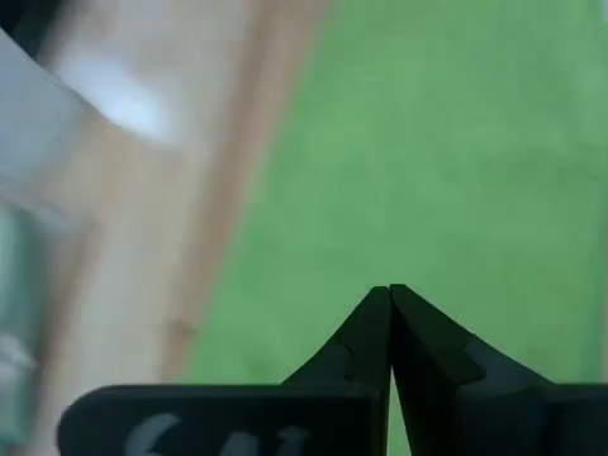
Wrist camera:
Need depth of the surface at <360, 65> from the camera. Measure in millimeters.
271 millimeters
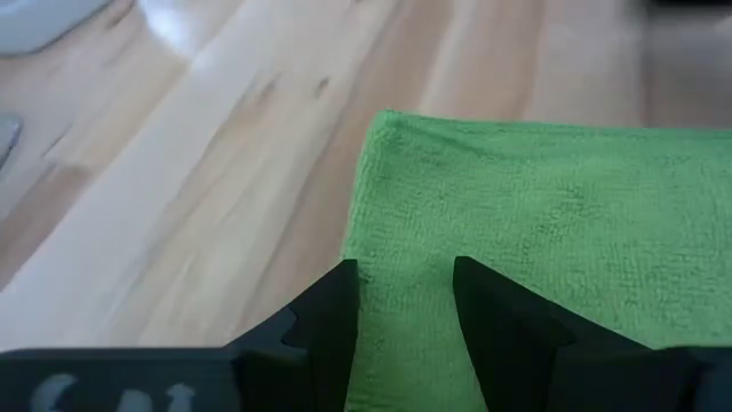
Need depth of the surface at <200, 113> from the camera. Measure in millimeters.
177 millimeters
